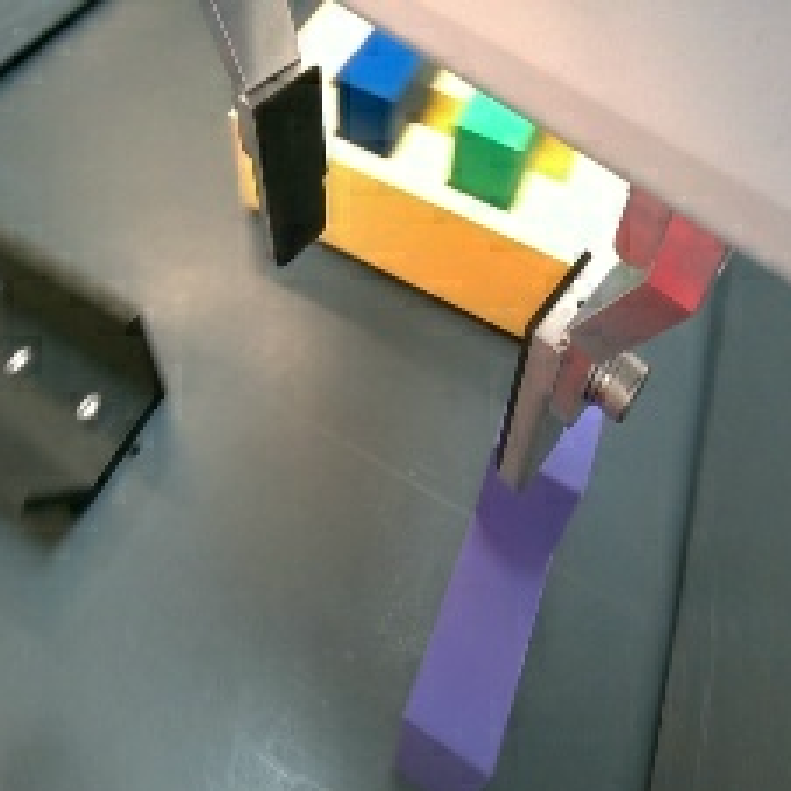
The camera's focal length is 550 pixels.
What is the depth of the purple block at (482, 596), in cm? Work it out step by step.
Physical size ≈ 2.9 cm
Opposite edges: (449, 586), (532, 613)
Size in pixels = √((532 - 449)² + (613 - 586)²) = 87 px
Depth = focal length × physical size / size in pixels = 550 × 2.9 / 87 = 18.3 cm
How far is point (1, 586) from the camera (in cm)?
25.6
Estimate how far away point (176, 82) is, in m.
0.43
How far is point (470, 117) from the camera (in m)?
0.29
